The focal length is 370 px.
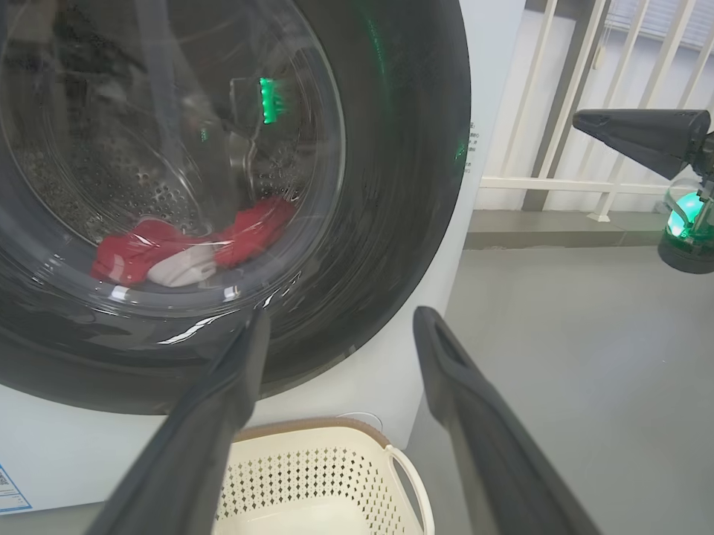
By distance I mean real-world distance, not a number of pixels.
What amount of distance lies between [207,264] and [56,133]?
19.1 centimetres

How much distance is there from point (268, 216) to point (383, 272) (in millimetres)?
155

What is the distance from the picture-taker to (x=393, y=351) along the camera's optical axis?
1.513ft

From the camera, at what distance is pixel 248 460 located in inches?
17.95

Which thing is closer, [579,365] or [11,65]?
[11,65]

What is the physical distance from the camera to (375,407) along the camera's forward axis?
1.661ft

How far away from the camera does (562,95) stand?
1.170m

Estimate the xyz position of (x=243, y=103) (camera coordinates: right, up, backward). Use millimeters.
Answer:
(-107, 155, -331)

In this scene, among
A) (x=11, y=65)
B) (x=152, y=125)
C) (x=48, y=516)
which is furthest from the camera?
(x=48, y=516)

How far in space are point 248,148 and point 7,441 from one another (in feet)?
1.383

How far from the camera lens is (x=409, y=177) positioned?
29.8 centimetres

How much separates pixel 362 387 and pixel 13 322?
37.2 centimetres

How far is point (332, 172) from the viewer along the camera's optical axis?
0.337 meters

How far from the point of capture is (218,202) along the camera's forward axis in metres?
0.401

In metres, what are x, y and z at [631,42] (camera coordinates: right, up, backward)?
(0.852, 0.699, -1.105)

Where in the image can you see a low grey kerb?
(534,227)

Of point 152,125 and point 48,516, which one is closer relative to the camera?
point 152,125

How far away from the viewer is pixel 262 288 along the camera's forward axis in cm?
38.9
